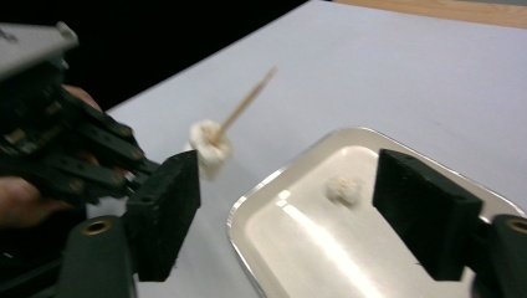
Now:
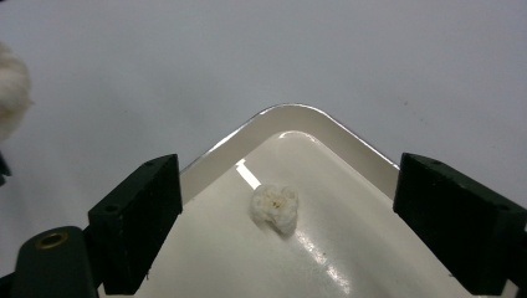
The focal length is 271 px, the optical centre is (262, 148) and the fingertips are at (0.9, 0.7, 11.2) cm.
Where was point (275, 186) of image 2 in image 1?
[343, 175]
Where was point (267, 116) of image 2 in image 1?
[334, 135]
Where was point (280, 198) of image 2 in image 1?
[346, 182]
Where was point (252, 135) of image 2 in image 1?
[325, 149]
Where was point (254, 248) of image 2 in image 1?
[330, 215]
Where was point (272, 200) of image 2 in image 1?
[341, 183]
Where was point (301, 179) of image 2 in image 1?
[361, 173]
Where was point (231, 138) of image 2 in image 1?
[312, 149]
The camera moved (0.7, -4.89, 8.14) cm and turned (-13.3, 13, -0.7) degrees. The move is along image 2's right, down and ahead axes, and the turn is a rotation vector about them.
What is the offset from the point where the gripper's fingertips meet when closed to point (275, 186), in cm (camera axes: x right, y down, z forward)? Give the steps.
Match in image 1: (343, 175)
Lens distortion: small
Without the rotation = (343, 175) rotated by (13.3, -13, 0.7) degrees = (279, 112)
Shift in y = 112 - 186 = -74 px
Pixels from centre = 112 - 148 = -36 px
Depth = (focal length * move down - pixels from centre * move ahead) / shift = (271 * (-4.89) - (-36) * 8.14) / (-74) = (-1325.19 - (-293.04)) / (-74) = -1032.15 / (-74) = 13.9 cm
Right of the camera = (x - centre x) * depth / focal length = (275 - 262) * 13.9 / 271 = 0.7 cm
Down from the camera = (y - centre y) * depth / focal length = (186 - 148) * 13.9 / 271 = 1.9 cm
Offset = (right, down, depth) - fingertips = (0.7, 1.9, 13.9) - (0.9, 0.7, 11.2) = (-0.2, 1.2, 2.7) cm
Would closing now pinch that exact spot? no
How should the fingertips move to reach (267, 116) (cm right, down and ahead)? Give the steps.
Match in image 1: (334, 135)
Lens distortion: small
Without the rotation = (334, 135) rotated by (13.3, -13, 0.7) degrees = (273, 72)
Shift in y = 72 - 116 = -44 px
Pixels from centre = 72 - 148 = -76 px
Depth = (focal length * move down - pixels from centre * move ahead) / shift = (271 * (-4.89) - (-76) * 8.14) / (-44) = (-1325.19 - (-618.64)) / (-44) = -706.55 / (-44) = 16.1 cm
Right of the camera = (x - centre x) * depth / focal length = (267 - 262) * 16.1 / 271 = 0.3 cm
Down from the camera = (y - centre y) * depth / focal length = (116 - 148) * 16.1 / 271 = -1.9 cm
Offset = (right, down, depth) - fingertips = (0.3, -1.9, 16.1) - (0.9, 0.7, 11.2) = (-0.6, -2.6, 4.9) cm
Would closing now pinch that exact spot? no
